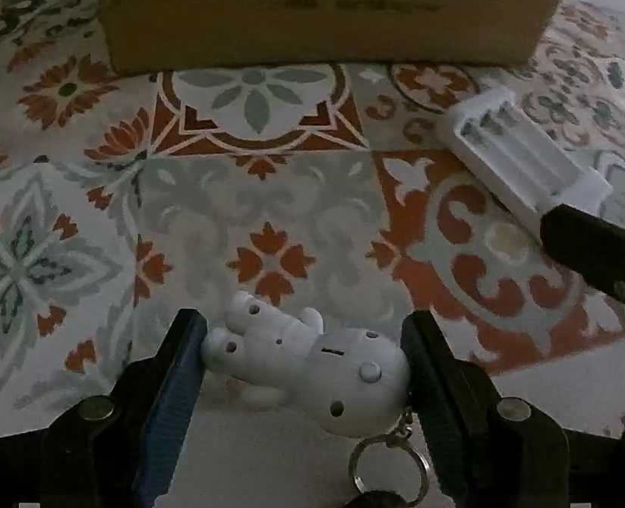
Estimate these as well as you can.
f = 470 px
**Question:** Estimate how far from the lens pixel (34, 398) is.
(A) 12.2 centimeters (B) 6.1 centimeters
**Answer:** A

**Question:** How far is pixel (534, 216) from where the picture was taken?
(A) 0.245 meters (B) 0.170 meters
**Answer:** B

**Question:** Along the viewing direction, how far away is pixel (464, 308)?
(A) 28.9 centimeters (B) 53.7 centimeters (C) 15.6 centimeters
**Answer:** C

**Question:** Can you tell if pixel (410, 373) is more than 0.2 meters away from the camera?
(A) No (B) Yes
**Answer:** A

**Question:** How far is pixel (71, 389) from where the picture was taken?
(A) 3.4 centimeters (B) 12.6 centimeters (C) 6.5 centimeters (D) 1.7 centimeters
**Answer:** B

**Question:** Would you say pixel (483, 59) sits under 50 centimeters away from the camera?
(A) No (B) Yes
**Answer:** B

